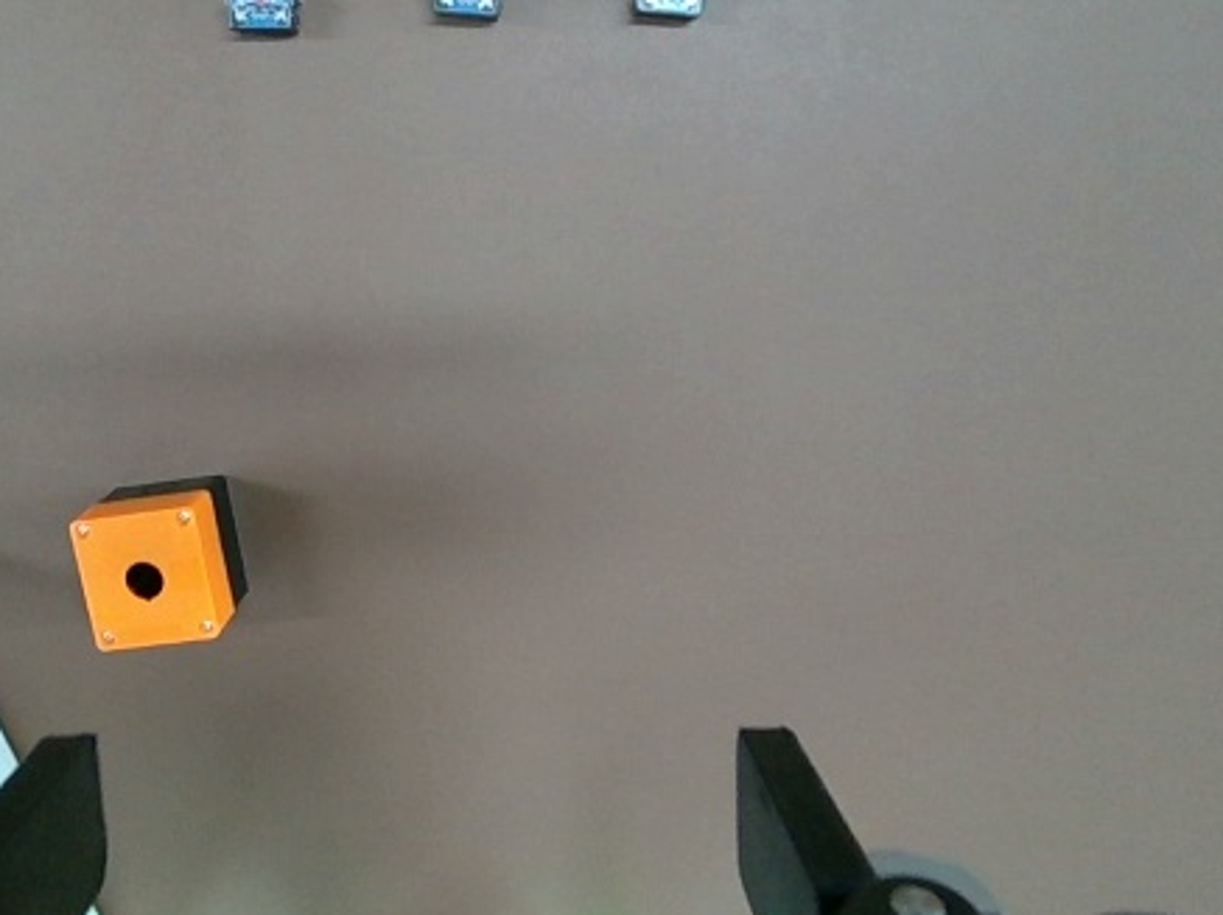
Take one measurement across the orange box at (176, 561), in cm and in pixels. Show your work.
Actual size ≈ 8.6 cm
Endpoints: (83, 577), (238, 552)
Size in pixels = √((238 - 83)² + (577 - 552)²) = 157 px
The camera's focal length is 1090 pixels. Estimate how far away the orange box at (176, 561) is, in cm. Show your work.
Depth = focal length × actual size / size in pixels = 1090 × 8.6 / 157 = 59.7 cm
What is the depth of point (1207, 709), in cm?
65.3
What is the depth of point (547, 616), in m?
0.661
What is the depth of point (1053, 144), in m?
0.595
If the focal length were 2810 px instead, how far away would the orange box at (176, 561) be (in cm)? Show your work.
Depth = focal length × actual size / size in pixels = 2810 × 8.6 / 157 = 153.9 cm
